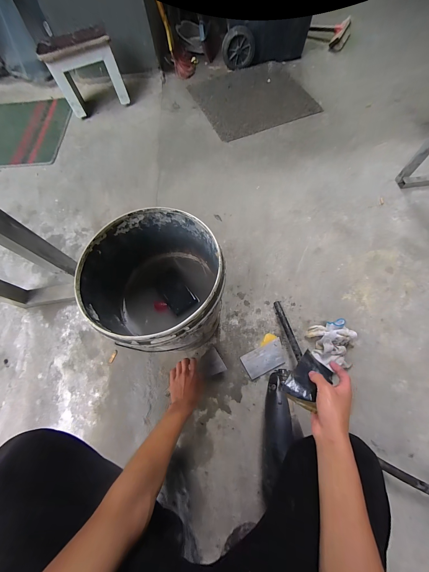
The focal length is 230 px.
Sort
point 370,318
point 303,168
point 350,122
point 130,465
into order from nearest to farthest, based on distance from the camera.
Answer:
point 130,465 → point 370,318 → point 303,168 → point 350,122

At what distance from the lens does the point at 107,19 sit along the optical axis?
1115mm

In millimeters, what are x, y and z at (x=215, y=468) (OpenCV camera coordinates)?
(2, 503, 642)

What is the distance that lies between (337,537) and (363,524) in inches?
1.51

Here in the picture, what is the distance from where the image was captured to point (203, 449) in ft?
2.203

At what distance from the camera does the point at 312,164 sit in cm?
102.9

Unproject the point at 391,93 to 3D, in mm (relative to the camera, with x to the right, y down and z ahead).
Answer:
(972, -1057, 1283)

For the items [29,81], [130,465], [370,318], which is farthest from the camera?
[29,81]

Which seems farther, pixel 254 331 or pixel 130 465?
pixel 254 331

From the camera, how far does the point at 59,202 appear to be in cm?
100.0

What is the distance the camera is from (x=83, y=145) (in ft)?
3.685

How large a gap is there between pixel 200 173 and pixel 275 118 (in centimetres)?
50.6

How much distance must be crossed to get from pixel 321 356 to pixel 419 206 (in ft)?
2.458

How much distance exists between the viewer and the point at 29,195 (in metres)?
1.031

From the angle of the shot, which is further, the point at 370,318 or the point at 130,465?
the point at 370,318

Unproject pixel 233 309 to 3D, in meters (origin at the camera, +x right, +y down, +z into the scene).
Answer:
(0.067, 0.080, 0.805)

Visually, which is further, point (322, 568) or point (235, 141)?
point (235, 141)

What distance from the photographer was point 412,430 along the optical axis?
25.55 inches

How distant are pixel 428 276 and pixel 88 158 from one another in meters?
1.464

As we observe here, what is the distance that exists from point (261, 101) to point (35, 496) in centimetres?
157.6

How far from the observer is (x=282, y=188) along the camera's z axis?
0.985m

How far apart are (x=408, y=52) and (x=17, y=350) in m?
2.503

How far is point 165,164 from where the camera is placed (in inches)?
41.79
